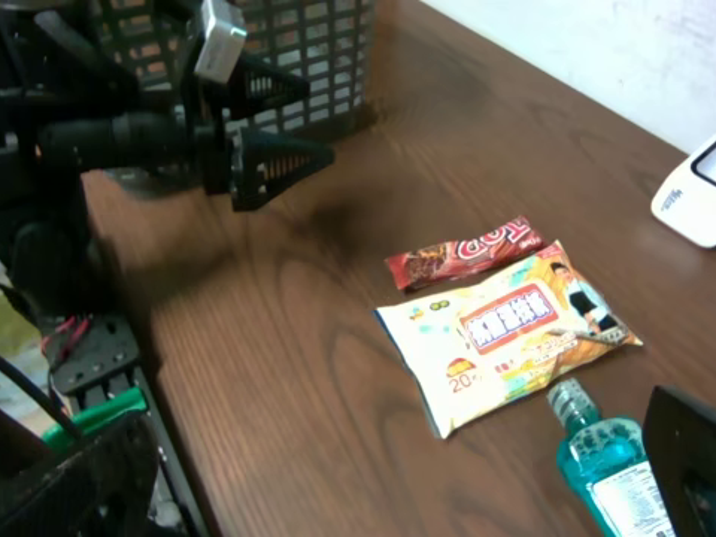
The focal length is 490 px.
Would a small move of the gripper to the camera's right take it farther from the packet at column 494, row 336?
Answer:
no
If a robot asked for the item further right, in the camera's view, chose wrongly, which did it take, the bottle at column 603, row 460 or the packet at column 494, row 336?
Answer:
the packet
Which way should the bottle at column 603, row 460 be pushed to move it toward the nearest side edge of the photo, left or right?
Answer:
right
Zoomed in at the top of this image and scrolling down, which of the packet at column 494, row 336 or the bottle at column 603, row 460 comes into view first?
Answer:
the packet
